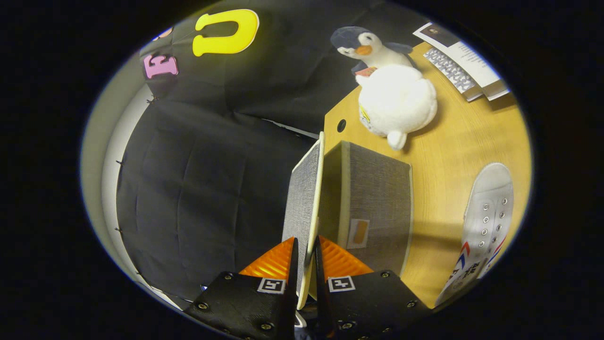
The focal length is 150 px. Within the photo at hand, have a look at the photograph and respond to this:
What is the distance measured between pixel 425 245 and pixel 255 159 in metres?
0.967

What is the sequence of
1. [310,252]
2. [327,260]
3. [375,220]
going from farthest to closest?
[375,220], [310,252], [327,260]

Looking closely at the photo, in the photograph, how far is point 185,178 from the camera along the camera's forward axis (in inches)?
29.53

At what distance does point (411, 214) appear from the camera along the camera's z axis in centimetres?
22.7

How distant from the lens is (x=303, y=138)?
1083mm

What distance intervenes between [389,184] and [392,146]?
0.331 feet

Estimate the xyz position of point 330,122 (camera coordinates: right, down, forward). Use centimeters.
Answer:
(11.2, -29.3, 68.5)

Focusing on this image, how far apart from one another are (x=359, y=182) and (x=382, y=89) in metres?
0.196

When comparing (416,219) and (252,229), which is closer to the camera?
(416,219)

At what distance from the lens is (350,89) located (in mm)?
565

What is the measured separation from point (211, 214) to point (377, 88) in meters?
1.009

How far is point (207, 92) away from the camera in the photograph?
662 millimetres

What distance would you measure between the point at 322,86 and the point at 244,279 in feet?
2.452

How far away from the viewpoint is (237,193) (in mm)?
879

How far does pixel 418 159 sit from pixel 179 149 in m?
1.183

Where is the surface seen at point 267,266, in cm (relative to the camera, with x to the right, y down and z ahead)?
(-2.7, 7.1, 8.8)

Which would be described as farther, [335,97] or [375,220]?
[335,97]

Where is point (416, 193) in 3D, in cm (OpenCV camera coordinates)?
(20.5, 3.7, 23.4)

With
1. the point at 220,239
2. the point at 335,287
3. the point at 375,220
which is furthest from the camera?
the point at 220,239

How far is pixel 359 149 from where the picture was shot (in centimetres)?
19.2

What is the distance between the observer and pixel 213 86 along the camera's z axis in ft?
1.998

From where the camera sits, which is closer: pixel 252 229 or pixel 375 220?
pixel 375 220

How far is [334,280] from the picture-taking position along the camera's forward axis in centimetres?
6.7
